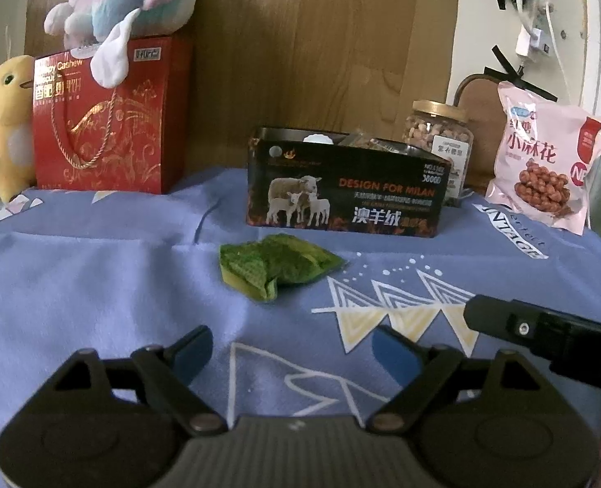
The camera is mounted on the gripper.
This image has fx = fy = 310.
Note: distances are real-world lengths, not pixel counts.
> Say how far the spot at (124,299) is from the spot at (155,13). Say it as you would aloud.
Twelve inches.
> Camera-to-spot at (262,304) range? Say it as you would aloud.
Seven inches.
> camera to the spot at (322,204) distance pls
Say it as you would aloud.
Eleven inches.
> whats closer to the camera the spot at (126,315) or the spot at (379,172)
The spot at (126,315).
